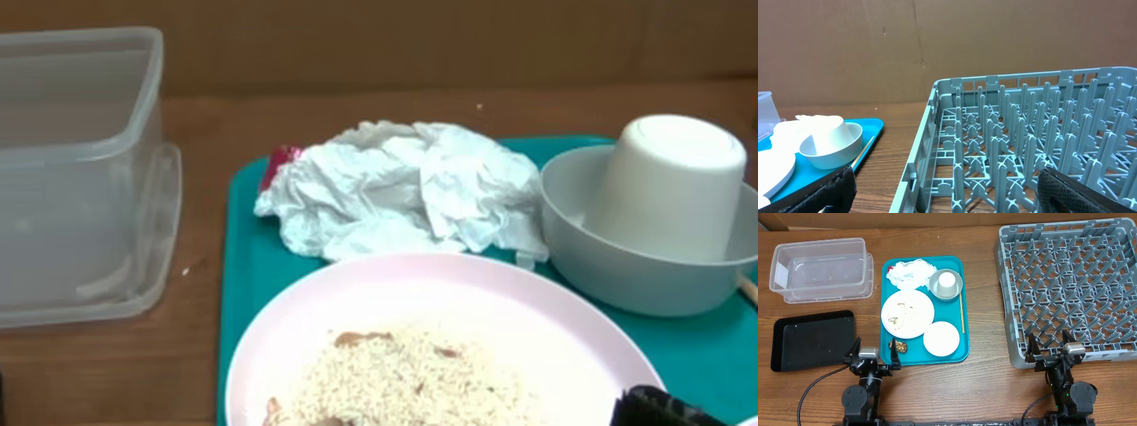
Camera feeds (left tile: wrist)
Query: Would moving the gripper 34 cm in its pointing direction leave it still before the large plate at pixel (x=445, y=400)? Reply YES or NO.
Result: NO.
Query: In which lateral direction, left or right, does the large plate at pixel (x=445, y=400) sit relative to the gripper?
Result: right
